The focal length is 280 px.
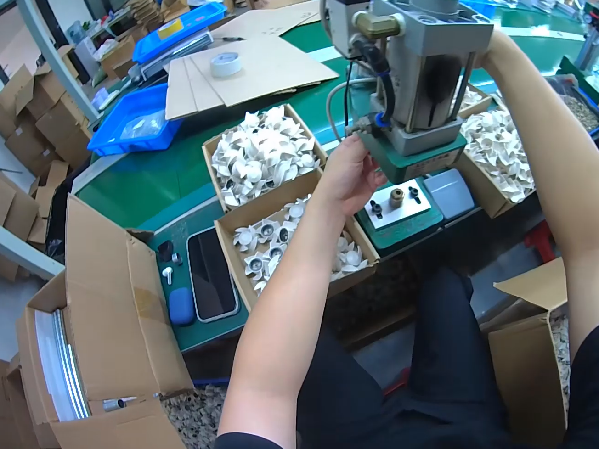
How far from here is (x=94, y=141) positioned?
29.69 inches

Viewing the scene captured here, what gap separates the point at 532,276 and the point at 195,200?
74.5 cm

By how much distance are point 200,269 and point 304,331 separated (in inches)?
9.83

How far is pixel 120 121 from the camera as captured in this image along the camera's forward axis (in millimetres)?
850

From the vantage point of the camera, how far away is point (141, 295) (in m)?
0.384

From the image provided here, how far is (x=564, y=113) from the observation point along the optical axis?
16.8 cm

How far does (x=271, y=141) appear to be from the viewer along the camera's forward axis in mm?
473

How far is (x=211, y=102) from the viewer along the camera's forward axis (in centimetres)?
60.6

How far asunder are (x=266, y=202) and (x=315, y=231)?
0.186 metres

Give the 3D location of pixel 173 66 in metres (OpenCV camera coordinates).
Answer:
(-0.440, -0.521, 0.770)

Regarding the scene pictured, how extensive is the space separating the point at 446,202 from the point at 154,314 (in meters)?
0.521

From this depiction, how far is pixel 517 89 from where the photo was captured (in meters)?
0.200

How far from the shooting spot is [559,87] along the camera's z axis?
54.7cm

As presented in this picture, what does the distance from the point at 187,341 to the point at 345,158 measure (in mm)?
398

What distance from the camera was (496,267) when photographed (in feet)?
3.341

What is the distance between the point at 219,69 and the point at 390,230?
2.076 ft

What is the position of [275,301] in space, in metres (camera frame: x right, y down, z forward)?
(-0.030, 0.088, 0.319)

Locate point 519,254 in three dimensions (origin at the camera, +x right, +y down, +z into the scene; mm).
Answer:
(1026, 133, 1034)
